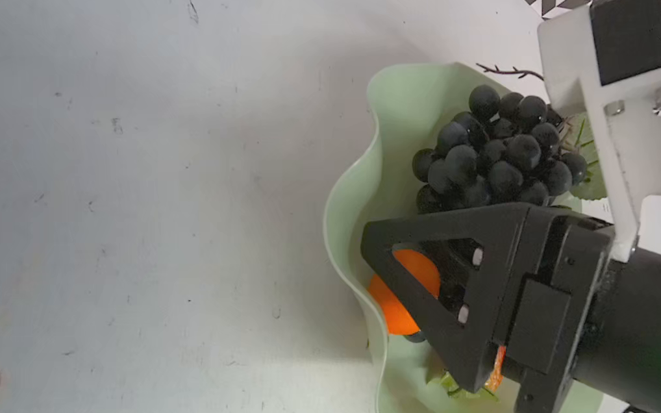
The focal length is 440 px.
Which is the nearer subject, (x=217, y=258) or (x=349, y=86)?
(x=217, y=258)

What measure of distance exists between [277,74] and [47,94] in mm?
94

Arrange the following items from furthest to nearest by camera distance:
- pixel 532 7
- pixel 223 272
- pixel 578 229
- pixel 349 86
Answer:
pixel 532 7, pixel 349 86, pixel 223 272, pixel 578 229

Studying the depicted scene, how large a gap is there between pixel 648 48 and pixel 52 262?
0.21 meters

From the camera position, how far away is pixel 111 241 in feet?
0.59

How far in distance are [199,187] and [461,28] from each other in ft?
0.88

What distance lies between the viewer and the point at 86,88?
19.0 centimetres

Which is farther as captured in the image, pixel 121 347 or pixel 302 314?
pixel 302 314

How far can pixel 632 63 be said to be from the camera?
0.452ft

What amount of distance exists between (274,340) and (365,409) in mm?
61

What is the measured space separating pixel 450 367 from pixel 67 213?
0.14m

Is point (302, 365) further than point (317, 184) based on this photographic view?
No

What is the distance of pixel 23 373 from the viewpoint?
0.520ft

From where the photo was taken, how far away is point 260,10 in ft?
0.80

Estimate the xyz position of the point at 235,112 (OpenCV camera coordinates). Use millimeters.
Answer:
(-40, -40, 220)

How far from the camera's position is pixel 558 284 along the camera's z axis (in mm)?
125

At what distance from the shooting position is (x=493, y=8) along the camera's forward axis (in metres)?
0.40

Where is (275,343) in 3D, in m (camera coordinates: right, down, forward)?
(-0.022, 0.058, 0.202)

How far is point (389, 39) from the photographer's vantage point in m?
0.30

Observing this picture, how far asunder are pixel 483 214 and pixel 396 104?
0.09 meters

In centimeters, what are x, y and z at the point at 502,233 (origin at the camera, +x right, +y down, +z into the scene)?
(6.0, 0.9, 14.3)

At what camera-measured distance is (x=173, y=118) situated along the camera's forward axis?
204 mm

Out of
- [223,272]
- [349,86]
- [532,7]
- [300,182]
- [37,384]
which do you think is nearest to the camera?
[37,384]
